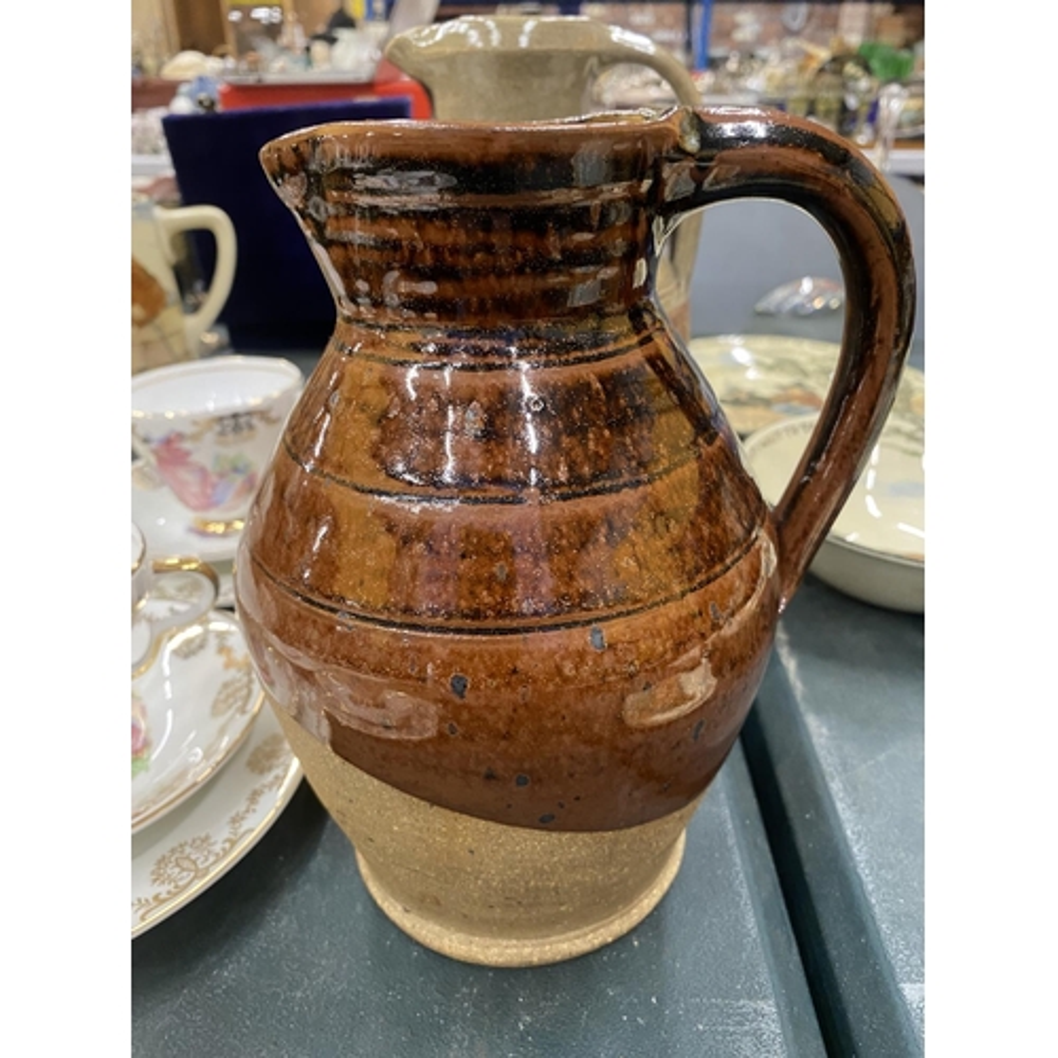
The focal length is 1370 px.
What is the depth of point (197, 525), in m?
0.53
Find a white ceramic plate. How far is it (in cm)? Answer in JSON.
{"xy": [212, 826], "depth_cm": 37.5}
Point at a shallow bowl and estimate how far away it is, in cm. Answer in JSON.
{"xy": [866, 513], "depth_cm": 50.4}
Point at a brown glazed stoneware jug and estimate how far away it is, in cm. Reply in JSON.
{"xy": [540, 508], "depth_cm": 29.1}
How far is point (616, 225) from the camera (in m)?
0.29
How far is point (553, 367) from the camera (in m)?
0.29
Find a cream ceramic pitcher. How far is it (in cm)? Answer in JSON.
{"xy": [546, 92], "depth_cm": 43.6}
